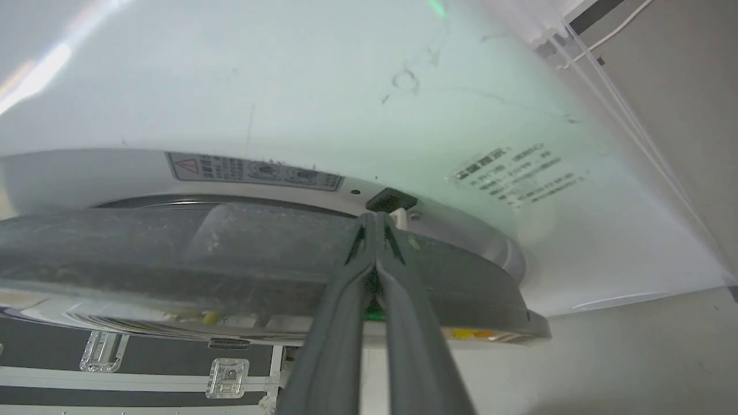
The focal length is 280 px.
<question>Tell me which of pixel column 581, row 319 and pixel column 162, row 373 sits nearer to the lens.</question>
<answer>pixel column 581, row 319</answer>
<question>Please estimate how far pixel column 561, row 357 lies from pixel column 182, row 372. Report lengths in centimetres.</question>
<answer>99.7 centimeters</answer>
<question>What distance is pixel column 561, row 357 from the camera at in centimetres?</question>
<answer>45.7 centimeters</answer>
